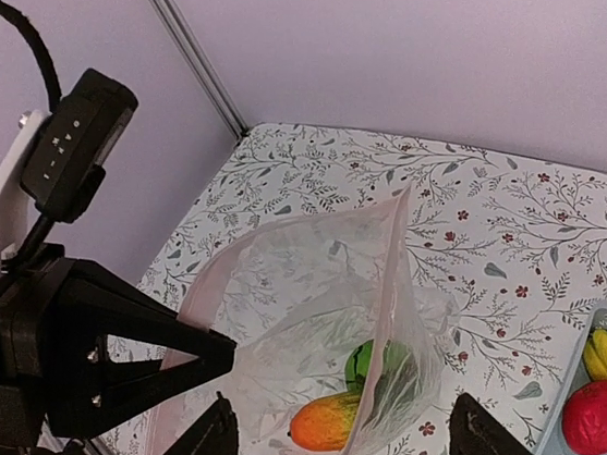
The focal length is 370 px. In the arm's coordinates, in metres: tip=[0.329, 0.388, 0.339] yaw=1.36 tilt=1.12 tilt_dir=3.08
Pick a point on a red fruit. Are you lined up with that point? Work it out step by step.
Red fruit: at (598, 413)
Where the gripper would land if lowered vertically: (432, 450)
Error right in the picture ≈ 0.165 m
Error up in the picture ≈ -0.001 m
Picture right, in the arm's axes = (cos(yaw), sin(yaw)) = (cos(1.36), sin(1.36)) = (0.209, 0.978)
Picture up, in the arm's axes = (-sin(yaw), cos(yaw)) = (-0.978, 0.209)
Move = error right × picture right + error up × picture up = 0.165 × (0.209, 0.978) + (-0.001) × (-0.978, 0.209) = (0.035, 0.161) m
New position = tip + move = (0.329, 0.388) + (0.035, 0.161) = (0.364, 0.549) m
Distance to move = √(0.035² + 0.161²) = 0.165 m
Lined up (within 0.02 m)? 0.165 ≥ 0.02, so no
